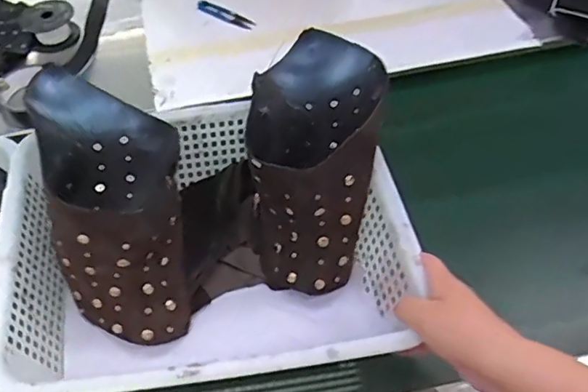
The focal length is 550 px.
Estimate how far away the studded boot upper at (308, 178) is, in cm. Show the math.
Endpoints: (328, 32), (278, 289)
Actual span ≈ 28.4 cm
Apparent span = sqrt((328 - 278)^2 + (289 - 32)^2) = 262 px
Distance from the camera = focal length * actual span / apparent span = 550 * 28.4 / 262 = 59.6 cm
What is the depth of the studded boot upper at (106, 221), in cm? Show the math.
Endpoints: (90, 82), (142, 344)
Actual span ≈ 27.3 cm
Apparent span = sqrt((142 - 90)^2 + (344 - 82)^2) = 267 px
Distance from the camera = focal length * actual span / apparent span = 550 * 27.3 / 267 = 56.2 cm
